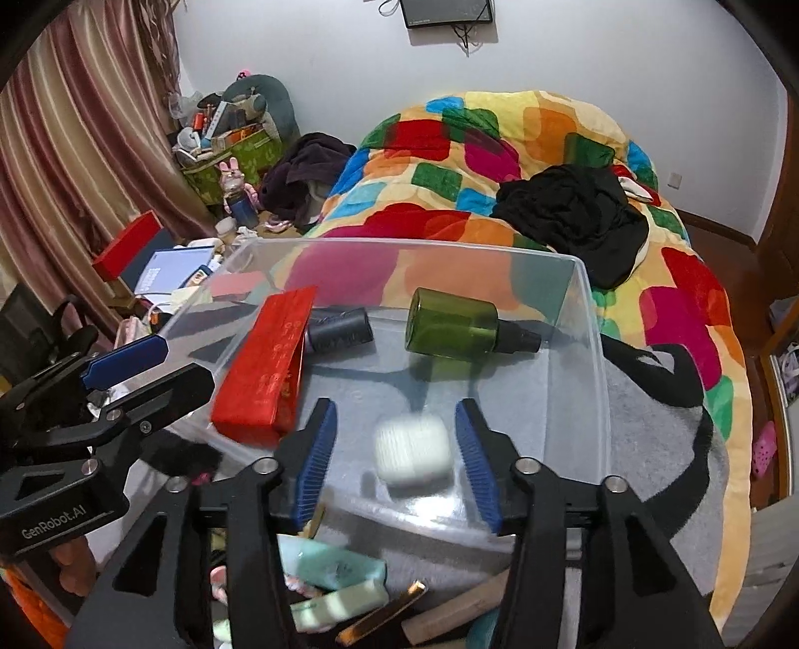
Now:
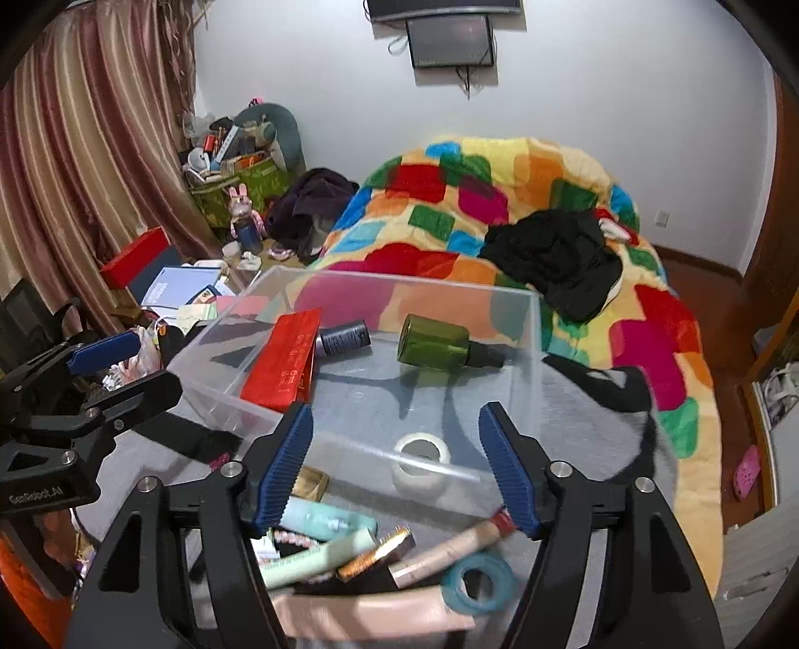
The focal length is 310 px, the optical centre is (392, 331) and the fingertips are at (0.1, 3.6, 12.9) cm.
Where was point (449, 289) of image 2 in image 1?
[462, 253]
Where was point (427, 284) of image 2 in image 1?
[437, 248]
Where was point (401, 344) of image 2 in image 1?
[410, 327]
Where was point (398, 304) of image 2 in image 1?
[404, 273]
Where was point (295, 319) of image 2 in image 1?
[284, 301]
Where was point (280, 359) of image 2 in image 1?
[263, 356]
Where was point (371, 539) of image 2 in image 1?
[378, 589]
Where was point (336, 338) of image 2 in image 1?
[326, 332]
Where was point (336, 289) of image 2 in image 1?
[333, 259]
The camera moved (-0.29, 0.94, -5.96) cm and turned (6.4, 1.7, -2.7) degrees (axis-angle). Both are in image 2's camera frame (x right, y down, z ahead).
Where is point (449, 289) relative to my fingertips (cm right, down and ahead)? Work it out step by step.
In image 1: (462, 253)
Lens distortion: too large to triangulate
Depth ≈ 24.9 cm
Right of the camera = (x − centre x) × depth ÷ focal length = (449 − 392) × 24.9 ÷ 310 = 4.6 cm
Down from the camera = (y − centre y) × depth ÷ focal length = (289 − 331) × 24.9 ÷ 310 = -3.4 cm
Offset = (right, down, depth) − fingertips = (4.6, -3.4, 24.9) − (0.1, 3.6, 12.9) = (4.5, -7.0, 12.0) cm
Is that point where the fingertips would close? no
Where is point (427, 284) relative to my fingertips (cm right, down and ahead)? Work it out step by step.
In image 1: (437, 248)
Lens distortion: small
Corrected for the turn = (437, 248) rotated by (-6.4, -1.7, 2.7) degrees = (430, 286)
Parallax in x = 430 − 427 = 3 px, too small to triangulate
Depth ≈ 25.4 cm
Right of the camera = (x − centre x) × depth ÷ focal length = (427 − 392) × 25.4 ÷ 310 = 2.9 cm
Down from the camera = (y − centre y) × depth ÷ focal length = (284 − 331) × 25.4 ÷ 310 = -3.9 cm
Offset = (right, down, depth) − fingertips = (2.9, -3.9, 25.4) − (0.1, 3.6, 12.9) = (2.8, -7.5, 12.5) cm
Is that point where the fingertips would close? no
